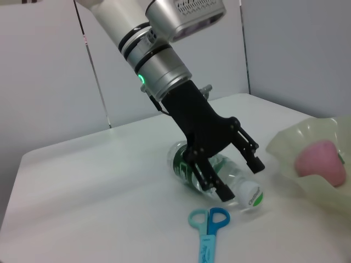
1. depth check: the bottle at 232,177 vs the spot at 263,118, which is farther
the spot at 263,118
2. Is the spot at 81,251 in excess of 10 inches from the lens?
yes
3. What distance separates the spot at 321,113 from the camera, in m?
0.687 metres
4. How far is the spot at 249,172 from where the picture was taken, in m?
0.525 metres
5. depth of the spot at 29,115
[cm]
79.9 centimetres
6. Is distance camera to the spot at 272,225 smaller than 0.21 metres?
no
